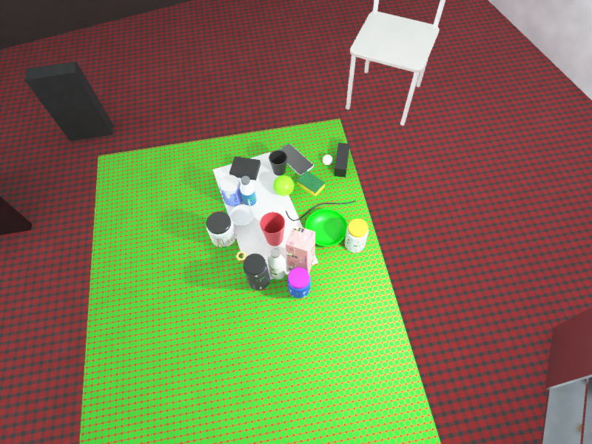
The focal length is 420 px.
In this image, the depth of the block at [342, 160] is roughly 5 ft.
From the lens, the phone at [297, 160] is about 5 ft away.
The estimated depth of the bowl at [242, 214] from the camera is 5 ft.
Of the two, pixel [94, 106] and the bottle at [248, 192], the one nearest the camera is the bottle at [248, 192].
